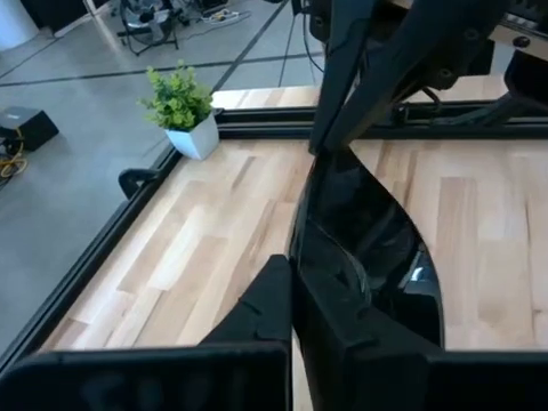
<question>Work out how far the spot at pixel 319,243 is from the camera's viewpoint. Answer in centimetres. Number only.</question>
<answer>12.2</answer>
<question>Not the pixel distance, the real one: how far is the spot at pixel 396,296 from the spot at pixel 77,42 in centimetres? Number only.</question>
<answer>582.0</answer>
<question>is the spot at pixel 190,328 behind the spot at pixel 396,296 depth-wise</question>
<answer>Yes</answer>
